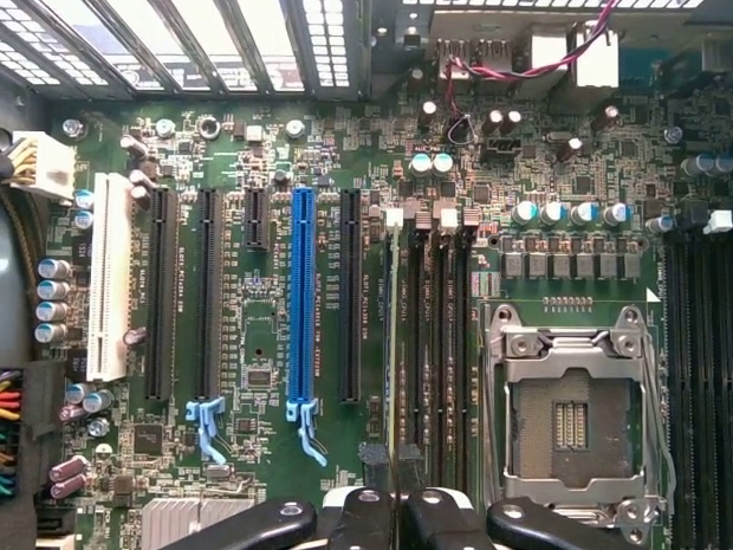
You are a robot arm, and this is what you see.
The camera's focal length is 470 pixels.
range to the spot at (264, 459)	8 inches
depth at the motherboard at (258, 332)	8 inches
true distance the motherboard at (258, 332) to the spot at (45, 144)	5 inches
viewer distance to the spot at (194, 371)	8 inches
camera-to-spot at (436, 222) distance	8 inches
